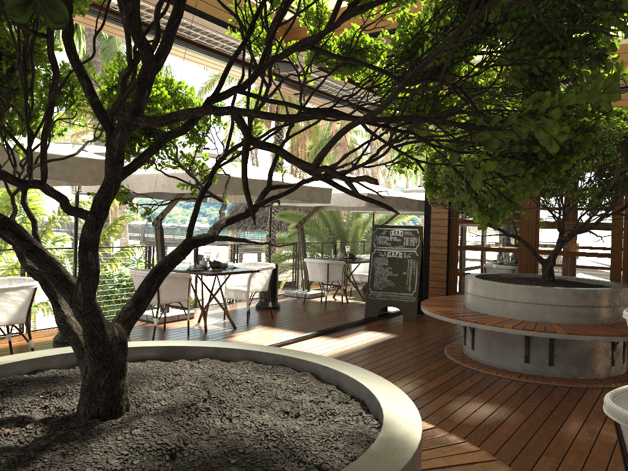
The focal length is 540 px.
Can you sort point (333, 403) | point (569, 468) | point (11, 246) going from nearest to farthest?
point (333, 403), point (569, 468), point (11, 246)

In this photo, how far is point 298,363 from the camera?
2.16m

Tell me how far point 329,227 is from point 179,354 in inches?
584

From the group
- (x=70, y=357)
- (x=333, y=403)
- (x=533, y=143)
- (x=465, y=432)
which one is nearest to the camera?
(x=533, y=143)

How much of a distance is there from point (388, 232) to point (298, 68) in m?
3.45

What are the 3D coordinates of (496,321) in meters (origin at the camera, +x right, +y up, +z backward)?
(1.70, -0.90, -5.07)

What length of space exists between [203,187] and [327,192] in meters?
5.52

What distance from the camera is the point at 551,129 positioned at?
2.67 feet

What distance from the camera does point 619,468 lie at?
10.5ft

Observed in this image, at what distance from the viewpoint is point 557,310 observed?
507 centimetres

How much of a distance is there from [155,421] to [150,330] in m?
5.56

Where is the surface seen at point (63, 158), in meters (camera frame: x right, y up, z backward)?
(-0.93, 0.25, -2.03)

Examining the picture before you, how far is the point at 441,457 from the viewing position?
2041 mm

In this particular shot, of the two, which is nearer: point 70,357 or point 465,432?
point 70,357

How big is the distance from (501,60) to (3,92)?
171cm

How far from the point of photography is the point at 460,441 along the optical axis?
2186mm

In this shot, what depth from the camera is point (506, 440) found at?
11.7 ft

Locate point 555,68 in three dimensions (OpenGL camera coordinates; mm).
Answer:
(669, 434, -1505)

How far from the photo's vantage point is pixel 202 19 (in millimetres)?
4325

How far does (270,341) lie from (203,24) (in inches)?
139

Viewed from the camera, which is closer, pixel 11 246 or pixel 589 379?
pixel 589 379

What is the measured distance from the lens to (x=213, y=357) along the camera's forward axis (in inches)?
91.1

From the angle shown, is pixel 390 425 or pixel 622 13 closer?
pixel 622 13
